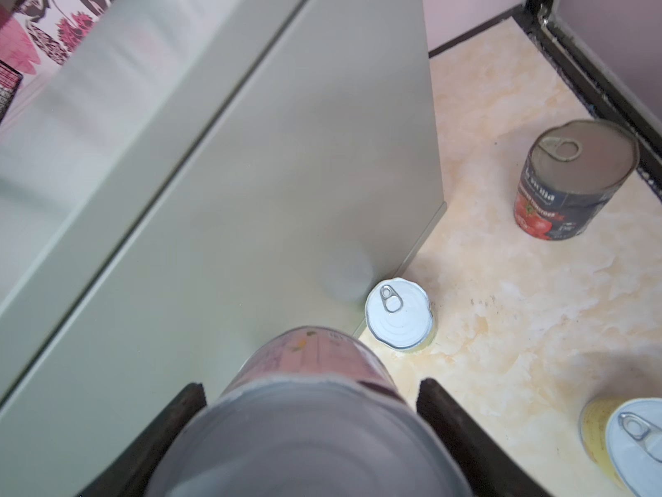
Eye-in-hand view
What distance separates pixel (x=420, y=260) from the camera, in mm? It's 397 millimetres away.
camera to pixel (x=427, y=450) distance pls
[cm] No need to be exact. I'd say 7 centimetres.
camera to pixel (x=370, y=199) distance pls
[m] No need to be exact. Roughly 0.25 metres.
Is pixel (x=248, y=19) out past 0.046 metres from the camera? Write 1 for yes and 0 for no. 1
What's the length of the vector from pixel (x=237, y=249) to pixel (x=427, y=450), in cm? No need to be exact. roughly 13 centimetres
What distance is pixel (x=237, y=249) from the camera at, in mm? 161 millimetres.
